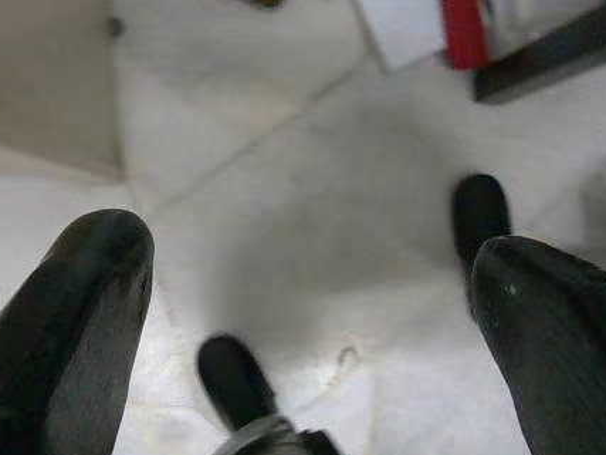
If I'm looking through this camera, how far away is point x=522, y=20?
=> 68.7 centimeters
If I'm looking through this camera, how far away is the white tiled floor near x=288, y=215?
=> 68.6 centimeters
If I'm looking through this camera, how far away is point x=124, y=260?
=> 8.5 centimeters
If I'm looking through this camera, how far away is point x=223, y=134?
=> 66.7 centimeters
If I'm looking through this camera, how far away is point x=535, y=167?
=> 72.0 centimeters
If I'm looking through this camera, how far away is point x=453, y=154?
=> 71.1 centimeters
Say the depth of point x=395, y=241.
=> 70.9 centimeters
